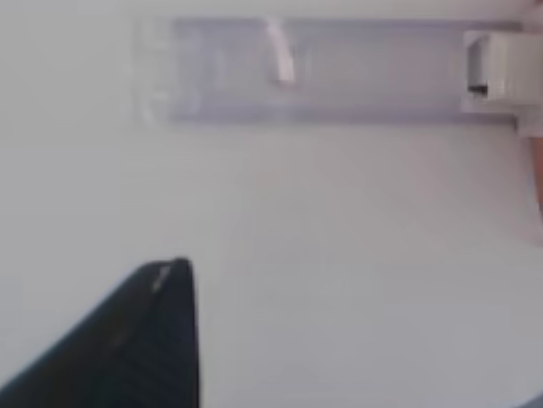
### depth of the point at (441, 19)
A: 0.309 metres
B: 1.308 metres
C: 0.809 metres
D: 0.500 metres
A

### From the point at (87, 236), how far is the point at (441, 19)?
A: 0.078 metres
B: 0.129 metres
B

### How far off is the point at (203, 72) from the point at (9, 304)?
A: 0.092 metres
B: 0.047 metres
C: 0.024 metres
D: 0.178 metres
A

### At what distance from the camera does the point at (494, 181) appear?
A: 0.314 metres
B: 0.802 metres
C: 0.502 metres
A

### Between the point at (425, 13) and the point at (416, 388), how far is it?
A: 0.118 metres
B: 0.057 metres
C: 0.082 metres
A

